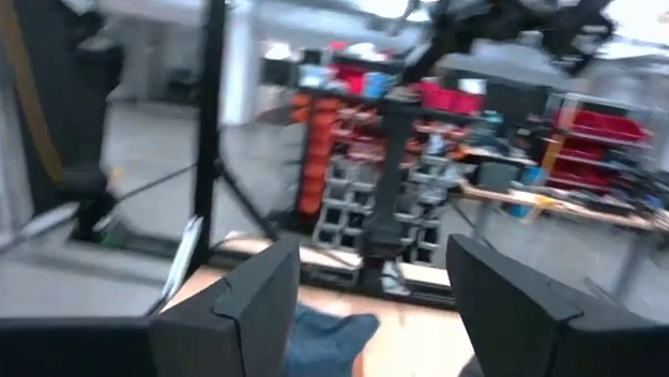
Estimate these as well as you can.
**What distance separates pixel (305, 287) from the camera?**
approx. 0.725 metres

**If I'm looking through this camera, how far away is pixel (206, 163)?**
approx. 0.667 metres

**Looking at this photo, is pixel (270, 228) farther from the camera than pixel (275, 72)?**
no

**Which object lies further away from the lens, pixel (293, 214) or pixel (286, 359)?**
pixel (293, 214)

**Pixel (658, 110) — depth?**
approx. 4.557 metres

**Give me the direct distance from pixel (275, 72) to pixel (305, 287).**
approx. 4.884 metres

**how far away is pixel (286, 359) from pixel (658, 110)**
approx. 6.187 metres

